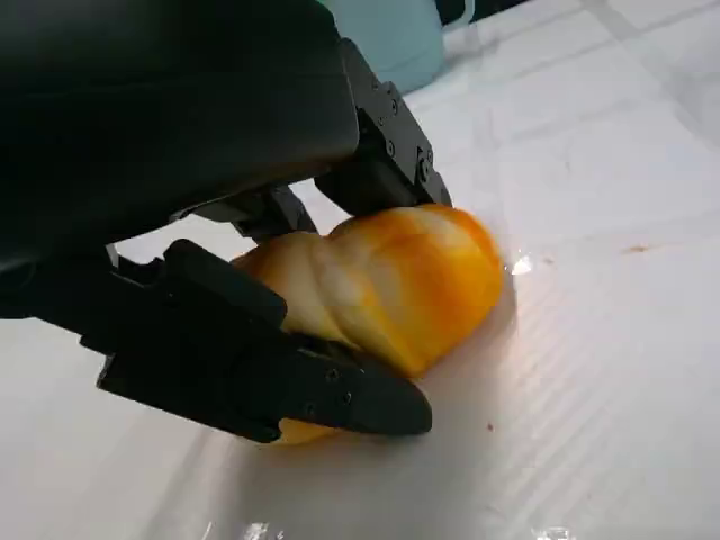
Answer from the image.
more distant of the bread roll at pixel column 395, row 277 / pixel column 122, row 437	Pixel column 122, row 437
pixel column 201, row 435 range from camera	16.5 cm
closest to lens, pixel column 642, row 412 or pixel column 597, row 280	Pixel column 642, row 412
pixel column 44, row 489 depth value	18.4 cm
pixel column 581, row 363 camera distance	12.0 cm
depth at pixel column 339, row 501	12.2 cm
